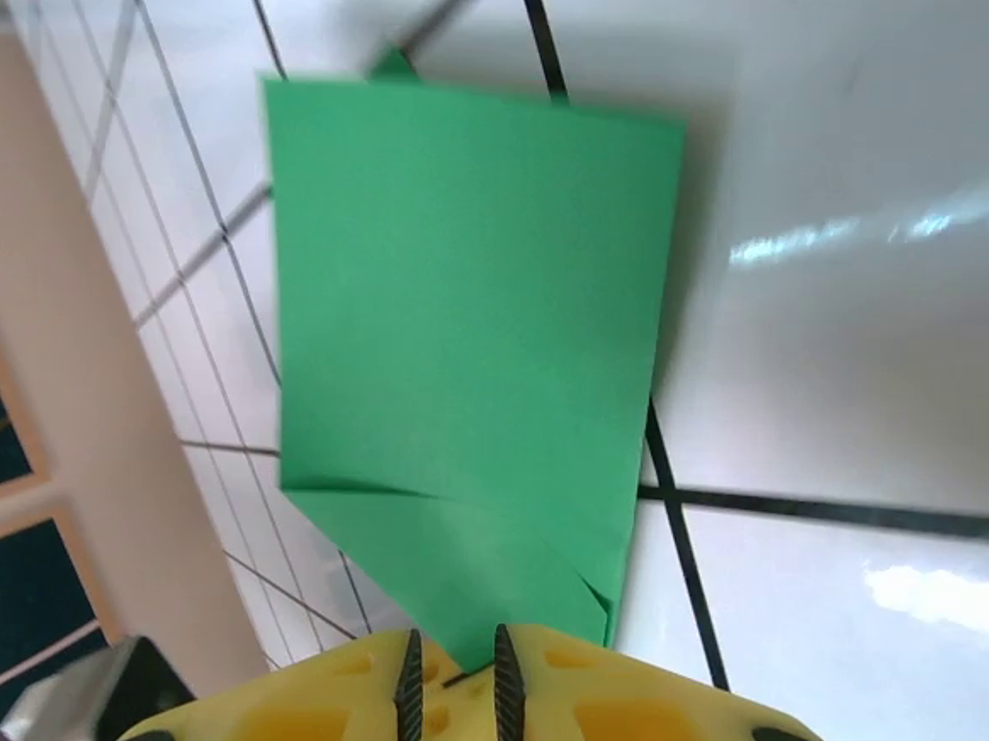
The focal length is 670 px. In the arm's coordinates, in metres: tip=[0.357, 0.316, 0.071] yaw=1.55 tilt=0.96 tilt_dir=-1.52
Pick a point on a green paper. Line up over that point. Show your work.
Green paper: at (473, 240)
Going straight down, the gripper lands at: (711, 510)
Error right in the picture ≈ -0.053 m
Error up in the picture ≈ 0.040 m
Picture right, in the arm's axes = (cos(yaw), sin(yaw)) = (cos(1.55), sin(1.55)) = (0.021, 1.000)
Picture up, in the arm's axes = (-sin(yaw), cos(yaw)) = (-1.000, 0.021)
Move = error right * picture right + error up * picture up = -0.053 * (0.021, 1.000) + 0.040 * (-1.000, 0.021) = (-0.041, -0.052) m
Goal = tip + move = (0.357, 0.316) + (-0.041, -0.052) = (0.316, 0.264) m
Length of the move = sqrt((-0.041)^2 + (-0.052)^2) = 0.066 m
Lined up before moving (within 0.02 m)? 0.066 >= 0.02, so no
